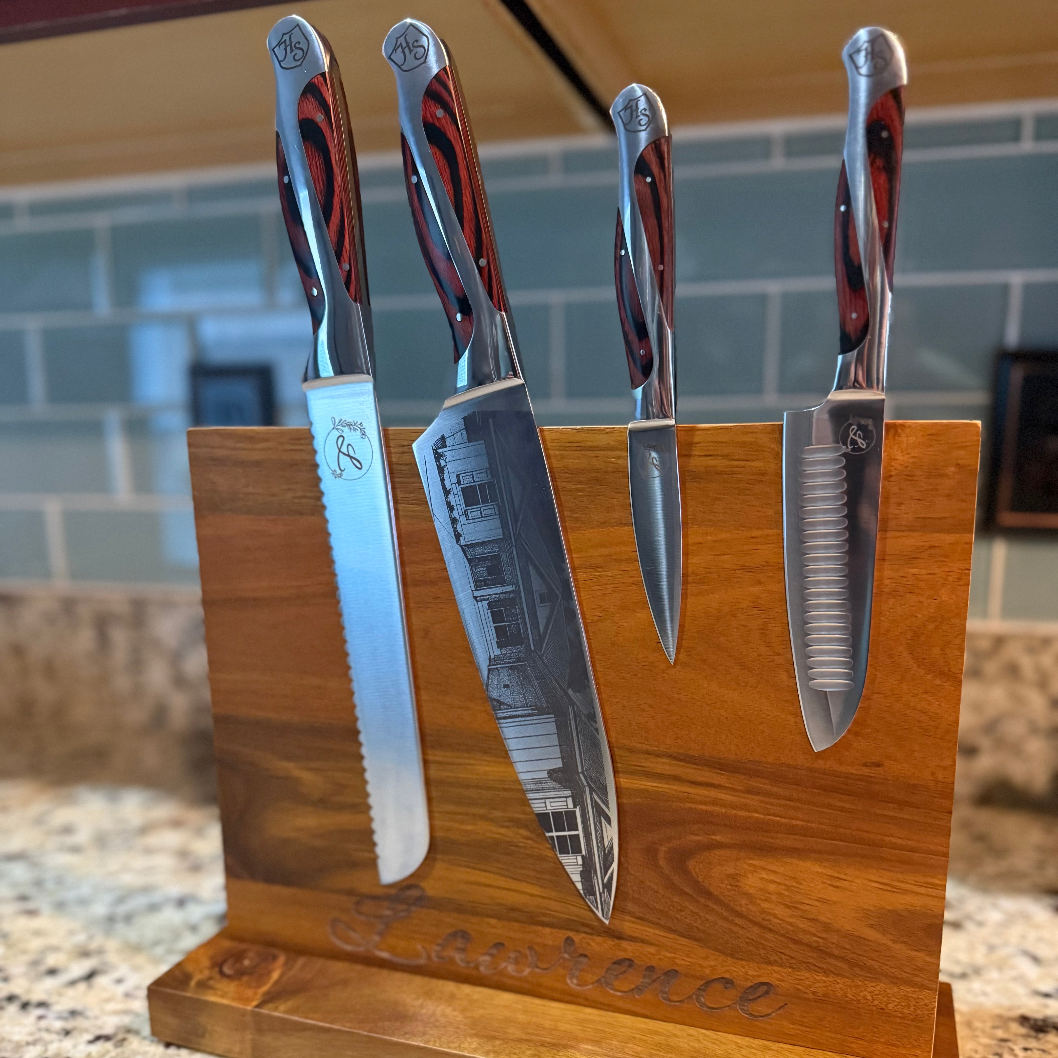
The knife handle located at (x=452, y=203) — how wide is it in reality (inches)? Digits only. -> 1.0
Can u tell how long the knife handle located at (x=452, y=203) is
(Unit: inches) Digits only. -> 5.2
